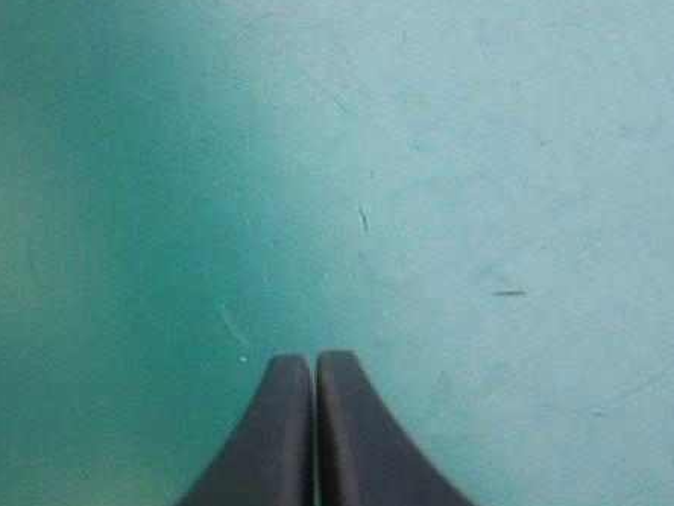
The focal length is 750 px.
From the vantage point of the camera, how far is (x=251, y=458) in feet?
0.28

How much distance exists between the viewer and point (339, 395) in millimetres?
101

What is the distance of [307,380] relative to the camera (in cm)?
10.6

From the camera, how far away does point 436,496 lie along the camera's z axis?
3.09 inches

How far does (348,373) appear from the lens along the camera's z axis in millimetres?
110

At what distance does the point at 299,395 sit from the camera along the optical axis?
0.10 metres

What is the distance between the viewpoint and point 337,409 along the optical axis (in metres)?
0.10
